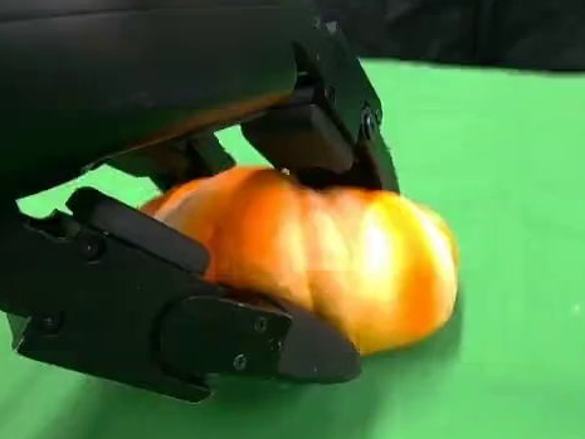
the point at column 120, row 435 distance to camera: 13.6cm
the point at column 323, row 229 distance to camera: 12.9cm
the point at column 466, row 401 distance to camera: 13.4cm
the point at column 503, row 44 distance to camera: 70.0cm
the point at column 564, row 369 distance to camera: 14.0cm
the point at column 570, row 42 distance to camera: 66.4cm
